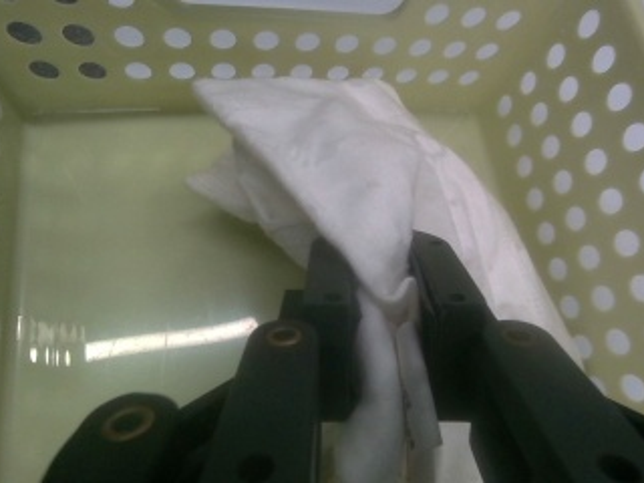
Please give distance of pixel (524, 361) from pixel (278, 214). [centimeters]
7.0 cm
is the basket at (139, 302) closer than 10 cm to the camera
no
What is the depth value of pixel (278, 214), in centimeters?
11.5 cm
